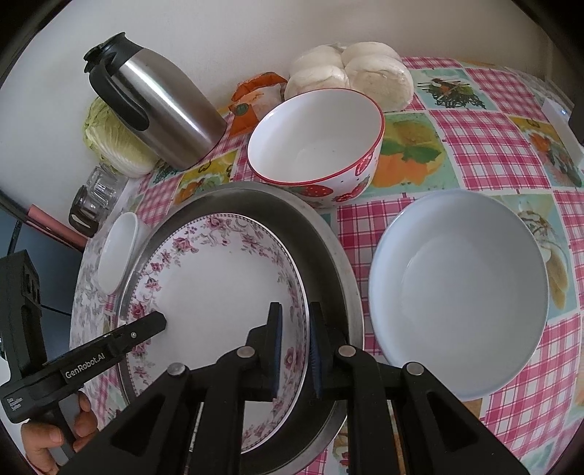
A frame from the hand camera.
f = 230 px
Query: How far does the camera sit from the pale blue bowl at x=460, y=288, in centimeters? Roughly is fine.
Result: 11
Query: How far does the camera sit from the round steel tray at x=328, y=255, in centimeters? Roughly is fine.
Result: 12
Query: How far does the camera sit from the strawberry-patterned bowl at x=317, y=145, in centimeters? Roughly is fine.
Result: 21
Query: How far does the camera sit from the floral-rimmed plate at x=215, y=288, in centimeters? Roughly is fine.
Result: 17
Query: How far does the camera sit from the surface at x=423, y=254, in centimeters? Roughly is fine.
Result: 12
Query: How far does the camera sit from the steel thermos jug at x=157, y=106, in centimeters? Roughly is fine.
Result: 22
